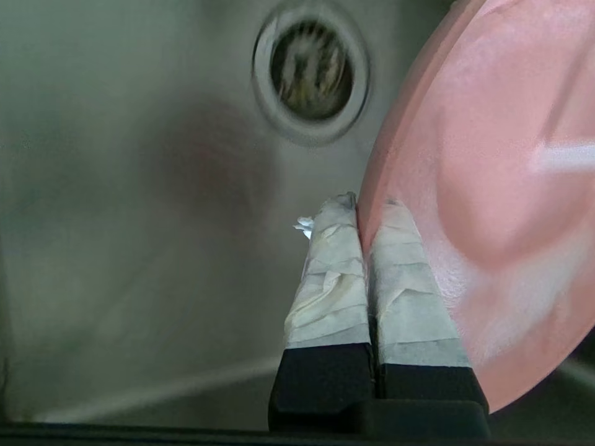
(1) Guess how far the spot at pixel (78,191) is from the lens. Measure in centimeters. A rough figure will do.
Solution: about 28cm
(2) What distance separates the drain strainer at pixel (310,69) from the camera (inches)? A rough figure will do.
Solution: about 14in
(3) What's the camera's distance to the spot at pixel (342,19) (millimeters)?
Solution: about 369mm
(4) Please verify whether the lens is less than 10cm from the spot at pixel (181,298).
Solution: no
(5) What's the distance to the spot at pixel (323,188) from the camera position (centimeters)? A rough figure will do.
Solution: about 39cm
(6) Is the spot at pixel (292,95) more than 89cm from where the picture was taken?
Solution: no
